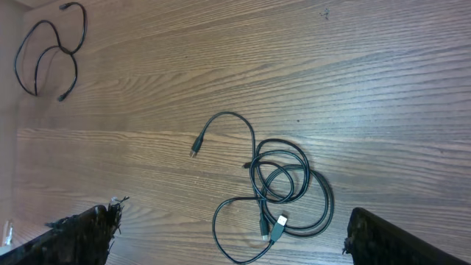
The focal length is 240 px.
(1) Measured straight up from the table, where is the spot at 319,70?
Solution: 0 mm
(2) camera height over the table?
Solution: 381 mm
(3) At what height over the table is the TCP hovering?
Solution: 295 mm
